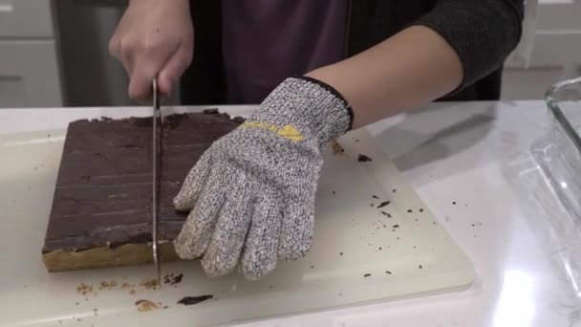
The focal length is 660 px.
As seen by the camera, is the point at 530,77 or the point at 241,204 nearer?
the point at 241,204

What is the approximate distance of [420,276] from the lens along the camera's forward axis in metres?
0.68

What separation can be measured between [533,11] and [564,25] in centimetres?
60

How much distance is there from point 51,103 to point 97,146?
798mm

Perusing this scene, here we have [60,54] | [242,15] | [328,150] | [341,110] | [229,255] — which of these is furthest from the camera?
[60,54]

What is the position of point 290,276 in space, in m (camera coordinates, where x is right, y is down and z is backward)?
(0.00, 0.12, -0.67)

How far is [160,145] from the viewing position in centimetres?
78

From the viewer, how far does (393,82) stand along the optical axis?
765 mm

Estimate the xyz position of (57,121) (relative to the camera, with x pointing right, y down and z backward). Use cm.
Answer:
(-32, -6, -92)

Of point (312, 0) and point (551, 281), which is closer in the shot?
point (551, 281)

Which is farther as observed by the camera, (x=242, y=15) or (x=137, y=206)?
(x=242, y=15)

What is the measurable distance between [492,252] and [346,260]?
6.5 inches

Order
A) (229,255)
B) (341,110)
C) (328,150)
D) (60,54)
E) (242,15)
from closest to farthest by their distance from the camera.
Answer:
(229,255)
(341,110)
(328,150)
(242,15)
(60,54)

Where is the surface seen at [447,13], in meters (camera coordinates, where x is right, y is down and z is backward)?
(0.19, -0.18, -0.79)

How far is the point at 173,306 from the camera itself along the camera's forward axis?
0.63 meters

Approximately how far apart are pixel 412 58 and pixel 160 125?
317 millimetres

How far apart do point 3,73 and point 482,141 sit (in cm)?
107

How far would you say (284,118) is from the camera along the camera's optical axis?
0.68m

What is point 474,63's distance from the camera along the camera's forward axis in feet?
2.60

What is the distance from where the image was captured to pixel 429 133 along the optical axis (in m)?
0.93

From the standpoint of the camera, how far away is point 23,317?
0.62 meters

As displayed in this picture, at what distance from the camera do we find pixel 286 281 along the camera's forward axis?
0.67 metres

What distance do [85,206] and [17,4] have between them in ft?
2.77
